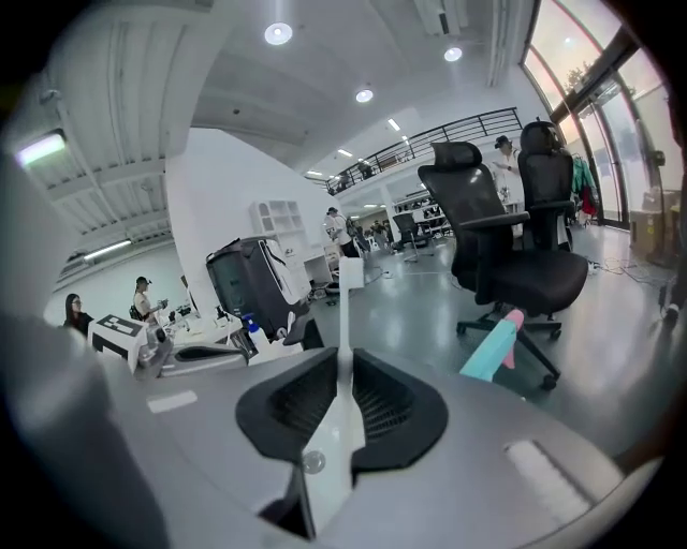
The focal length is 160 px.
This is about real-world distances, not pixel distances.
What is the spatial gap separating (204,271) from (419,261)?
3.27m

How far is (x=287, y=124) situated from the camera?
460.8 cm

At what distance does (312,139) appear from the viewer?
5.53 meters

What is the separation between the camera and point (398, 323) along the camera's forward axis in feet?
4.16

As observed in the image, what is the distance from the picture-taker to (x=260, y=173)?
2.74 m

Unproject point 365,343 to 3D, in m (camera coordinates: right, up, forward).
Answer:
(0.137, -0.544, 1.143)

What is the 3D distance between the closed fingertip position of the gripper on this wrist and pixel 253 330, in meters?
0.43

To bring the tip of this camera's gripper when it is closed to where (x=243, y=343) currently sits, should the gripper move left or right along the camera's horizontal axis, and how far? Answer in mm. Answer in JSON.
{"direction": "left", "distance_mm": 651}

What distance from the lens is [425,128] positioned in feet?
15.16

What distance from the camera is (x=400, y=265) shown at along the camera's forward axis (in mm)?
3077

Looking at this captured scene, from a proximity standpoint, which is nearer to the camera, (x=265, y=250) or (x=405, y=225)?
(x=265, y=250)

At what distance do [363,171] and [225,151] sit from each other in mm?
5024

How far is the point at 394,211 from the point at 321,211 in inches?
111.97

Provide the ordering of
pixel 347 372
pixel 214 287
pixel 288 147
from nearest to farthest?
pixel 347 372 → pixel 214 287 → pixel 288 147

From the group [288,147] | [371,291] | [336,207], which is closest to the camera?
[371,291]

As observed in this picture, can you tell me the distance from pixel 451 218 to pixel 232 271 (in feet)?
5.47

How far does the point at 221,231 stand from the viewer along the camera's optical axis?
2.08 m

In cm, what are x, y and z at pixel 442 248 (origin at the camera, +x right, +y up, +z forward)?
(225.3, 53.4, 347.6)

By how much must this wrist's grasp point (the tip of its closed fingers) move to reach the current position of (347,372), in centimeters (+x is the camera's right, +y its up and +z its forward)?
(0.7, -1.7, -0.6)

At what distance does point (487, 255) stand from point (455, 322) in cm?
78.6

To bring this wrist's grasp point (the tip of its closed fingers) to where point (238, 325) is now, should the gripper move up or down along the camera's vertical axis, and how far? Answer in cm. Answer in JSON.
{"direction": "down", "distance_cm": 28.5}

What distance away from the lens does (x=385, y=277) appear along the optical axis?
2.60 meters

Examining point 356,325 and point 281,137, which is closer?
point 356,325

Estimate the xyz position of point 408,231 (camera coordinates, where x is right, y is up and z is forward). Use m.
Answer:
(1.143, 0.743, 2.865)

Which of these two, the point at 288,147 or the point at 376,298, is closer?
the point at 376,298

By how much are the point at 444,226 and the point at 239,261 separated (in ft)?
18.75

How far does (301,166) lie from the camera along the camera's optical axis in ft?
20.55
